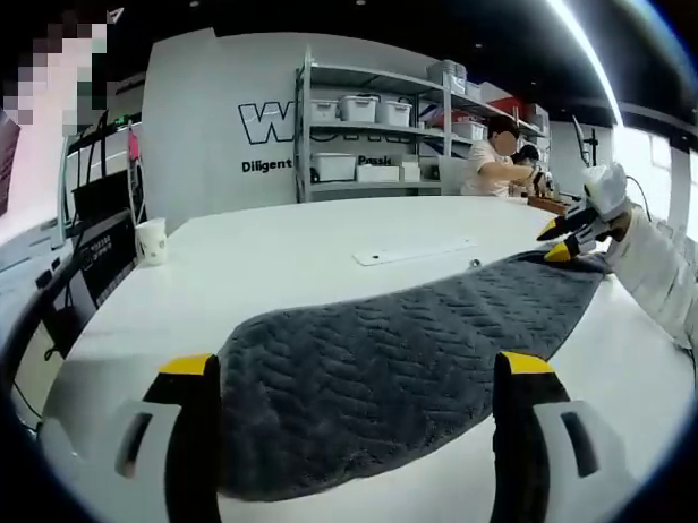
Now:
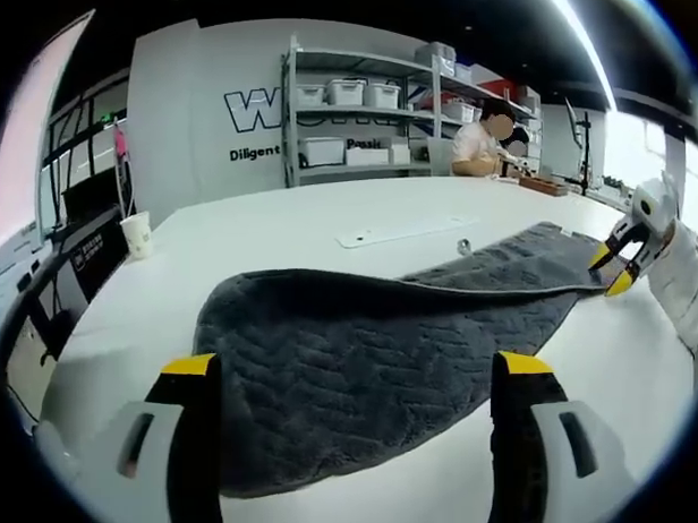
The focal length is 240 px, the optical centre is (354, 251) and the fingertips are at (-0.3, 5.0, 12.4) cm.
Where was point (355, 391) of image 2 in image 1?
[378, 399]
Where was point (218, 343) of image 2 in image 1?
[244, 354]
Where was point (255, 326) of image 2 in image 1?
[280, 339]
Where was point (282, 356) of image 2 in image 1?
[307, 367]
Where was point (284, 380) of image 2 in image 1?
[310, 390]
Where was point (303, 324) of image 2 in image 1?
[327, 337]
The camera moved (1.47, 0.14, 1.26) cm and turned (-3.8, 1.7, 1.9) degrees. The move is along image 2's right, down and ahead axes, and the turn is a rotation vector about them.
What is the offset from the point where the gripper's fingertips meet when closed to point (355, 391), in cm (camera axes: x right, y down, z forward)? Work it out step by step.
In image 1: (378, 399)
Lens distortion: too large to triangulate
Estimated depth ~ 13.6 cm
Right of the camera ~ 0.1 cm
Down from the camera ~ 9.0 cm
Offset = (right, down, depth) - fingertips = (0.1, 9.0, 13.6) - (-0.3, 5.0, 12.4) = (0.4, 4.0, 1.2) cm
Between the fingers? no
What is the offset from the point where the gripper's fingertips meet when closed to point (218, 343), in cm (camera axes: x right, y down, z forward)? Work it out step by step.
In image 1: (244, 354)
Lens distortion: too large to triangulate
Estimated depth ~ 15.5 cm
Right of the camera ~ -10.6 cm
Down from the camera ~ 7.2 cm
Offset = (right, down, depth) - fingertips = (-10.6, 7.2, 15.5) - (-0.3, 5.0, 12.4) = (-10.3, 2.2, 3.1) cm
Between the fingers? no
